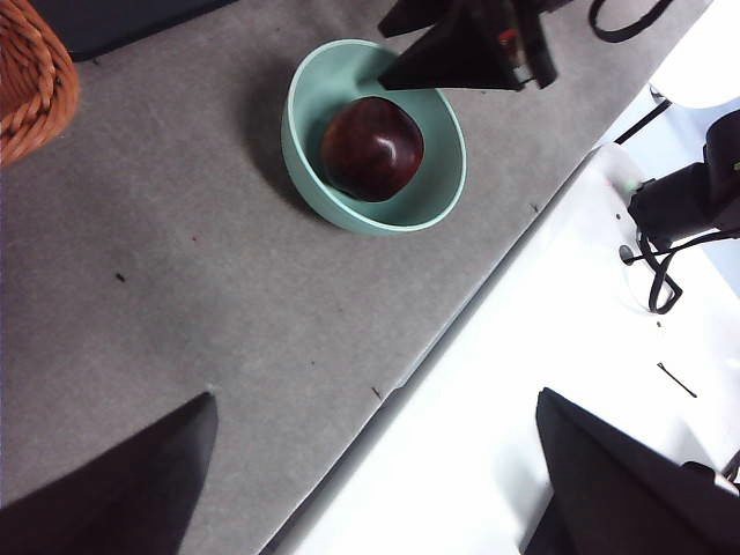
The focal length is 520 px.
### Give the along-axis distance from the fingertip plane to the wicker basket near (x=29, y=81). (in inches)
5 in.

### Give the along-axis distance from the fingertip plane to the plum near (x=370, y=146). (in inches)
8 in.

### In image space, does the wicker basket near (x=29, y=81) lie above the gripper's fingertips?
Yes.

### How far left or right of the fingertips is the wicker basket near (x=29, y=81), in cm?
15 cm to the left.

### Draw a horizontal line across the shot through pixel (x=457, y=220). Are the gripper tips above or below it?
Below.

